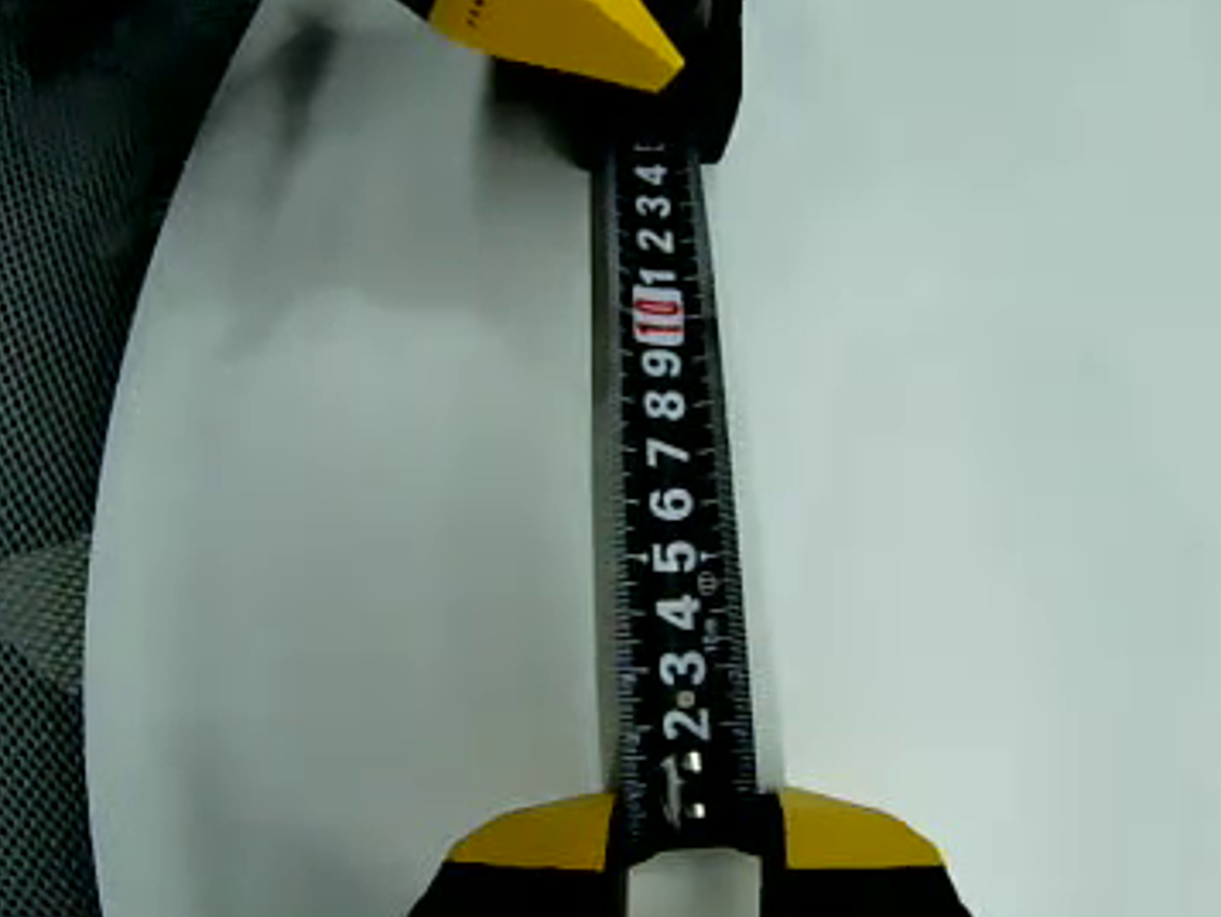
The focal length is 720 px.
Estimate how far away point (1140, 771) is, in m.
0.13
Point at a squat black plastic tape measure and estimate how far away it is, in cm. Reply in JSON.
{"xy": [682, 761], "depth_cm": 10.8}
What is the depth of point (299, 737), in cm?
12.9
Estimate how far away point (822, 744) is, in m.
0.13
